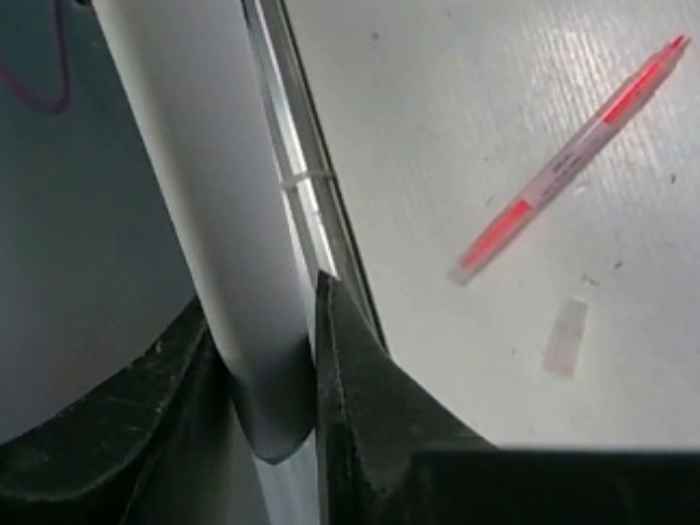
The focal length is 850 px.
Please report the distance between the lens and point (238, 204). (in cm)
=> 9.8
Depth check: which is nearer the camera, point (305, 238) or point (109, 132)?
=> point (305, 238)
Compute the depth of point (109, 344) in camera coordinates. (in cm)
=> 55.4
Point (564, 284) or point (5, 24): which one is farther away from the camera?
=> point (5, 24)
